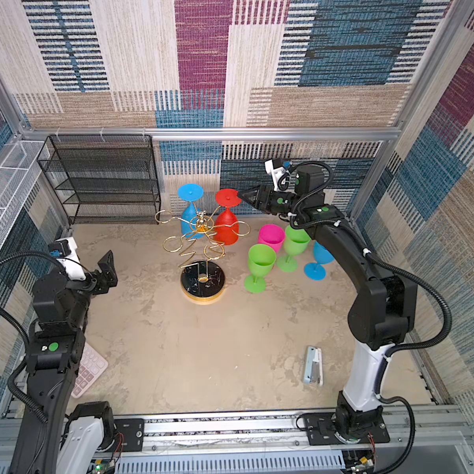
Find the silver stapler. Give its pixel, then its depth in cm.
(314, 357), 84.6 cm
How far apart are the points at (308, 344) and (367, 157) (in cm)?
69.1
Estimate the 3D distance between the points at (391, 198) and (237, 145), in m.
0.558
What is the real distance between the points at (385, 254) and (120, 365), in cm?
96.8
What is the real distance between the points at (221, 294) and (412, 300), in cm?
56.7
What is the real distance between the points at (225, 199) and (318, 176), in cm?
26.4
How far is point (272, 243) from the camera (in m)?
0.928
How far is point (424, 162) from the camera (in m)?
0.869
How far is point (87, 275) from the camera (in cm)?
61.6
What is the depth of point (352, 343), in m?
0.898
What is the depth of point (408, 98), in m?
0.892
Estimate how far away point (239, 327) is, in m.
0.930
